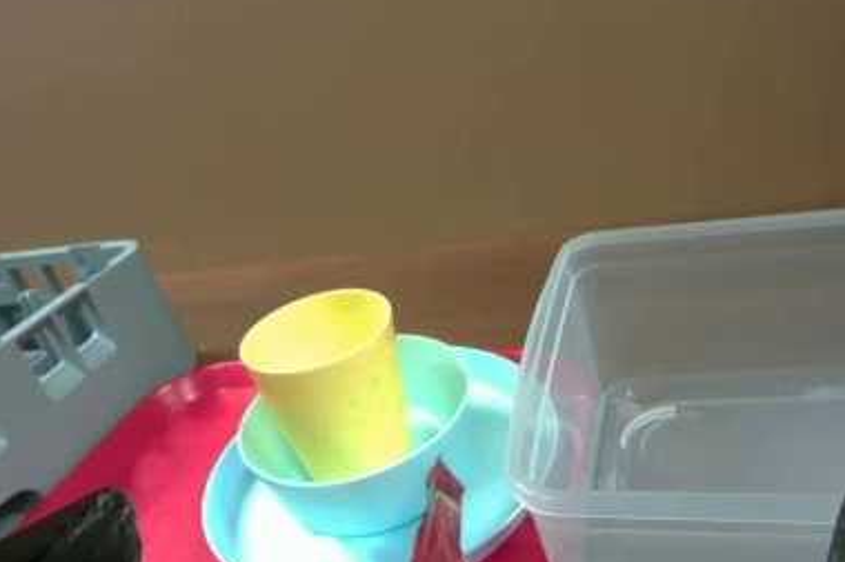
* **axial distance tip to the yellow cup:** 20.0 centimetres.
* **claw tip to the pale blue bowl at <361, 505> distance:** 23.9 centimetres.
* **the yellow cup L/R:** Left.
